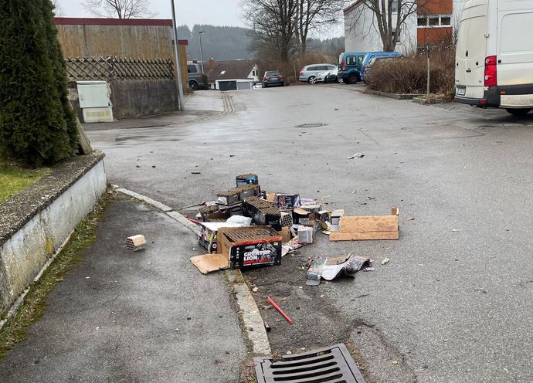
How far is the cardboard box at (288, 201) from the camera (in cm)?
603.1
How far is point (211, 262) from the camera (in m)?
4.750
